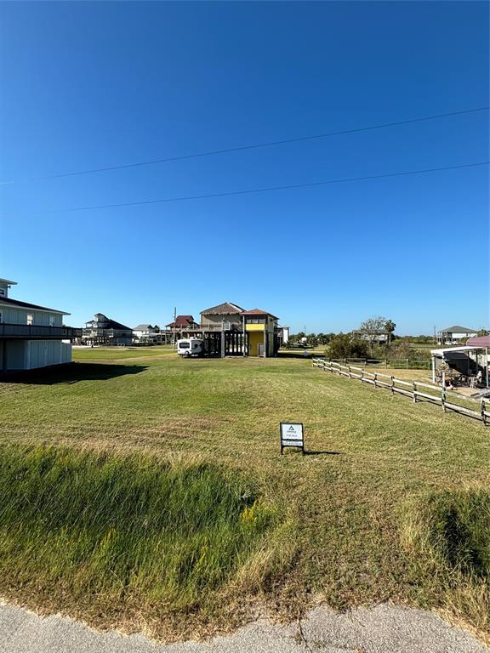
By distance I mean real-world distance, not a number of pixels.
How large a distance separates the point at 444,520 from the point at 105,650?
517cm

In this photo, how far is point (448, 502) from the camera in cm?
569

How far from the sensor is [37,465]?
7.45 metres

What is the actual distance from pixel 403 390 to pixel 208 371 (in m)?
13.9

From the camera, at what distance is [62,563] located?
5074 mm

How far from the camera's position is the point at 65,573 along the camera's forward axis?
4871 millimetres

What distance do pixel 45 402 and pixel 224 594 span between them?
11.9 meters

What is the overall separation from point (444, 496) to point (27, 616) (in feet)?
21.7

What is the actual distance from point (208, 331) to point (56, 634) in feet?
124

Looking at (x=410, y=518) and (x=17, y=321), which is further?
(x=17, y=321)

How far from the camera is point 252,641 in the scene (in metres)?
3.53

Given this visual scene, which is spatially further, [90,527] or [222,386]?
[222,386]

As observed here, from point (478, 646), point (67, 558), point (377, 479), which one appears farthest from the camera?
point (377, 479)

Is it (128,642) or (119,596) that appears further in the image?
(119,596)

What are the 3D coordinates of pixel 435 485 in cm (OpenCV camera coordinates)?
(365, 306, 614)

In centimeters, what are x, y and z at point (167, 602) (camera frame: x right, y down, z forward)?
(-101, 359, 417)

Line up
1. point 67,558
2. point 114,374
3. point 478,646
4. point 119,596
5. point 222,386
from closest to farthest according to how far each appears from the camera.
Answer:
point 478,646, point 119,596, point 67,558, point 222,386, point 114,374

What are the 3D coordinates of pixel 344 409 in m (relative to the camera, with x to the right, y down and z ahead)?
(3.87, 3.21, 12.41)

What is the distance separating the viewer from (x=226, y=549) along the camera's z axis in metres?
5.02

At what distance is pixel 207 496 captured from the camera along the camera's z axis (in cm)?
622

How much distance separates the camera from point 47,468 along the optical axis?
7363 millimetres

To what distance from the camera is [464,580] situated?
434 cm

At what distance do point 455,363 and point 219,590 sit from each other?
68.5 feet
